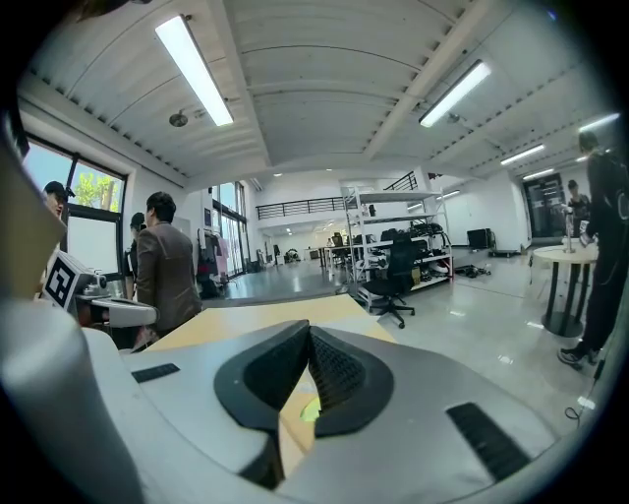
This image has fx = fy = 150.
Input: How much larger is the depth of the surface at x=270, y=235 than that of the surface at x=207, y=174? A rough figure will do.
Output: ~2.6 m.
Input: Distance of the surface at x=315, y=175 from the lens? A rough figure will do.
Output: ~4.8 m.
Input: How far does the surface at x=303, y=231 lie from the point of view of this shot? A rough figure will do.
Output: ~5.0 m.
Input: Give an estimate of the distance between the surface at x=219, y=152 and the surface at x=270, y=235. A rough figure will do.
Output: ~3.2 m.
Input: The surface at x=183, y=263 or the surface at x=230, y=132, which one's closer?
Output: The surface at x=183, y=263.
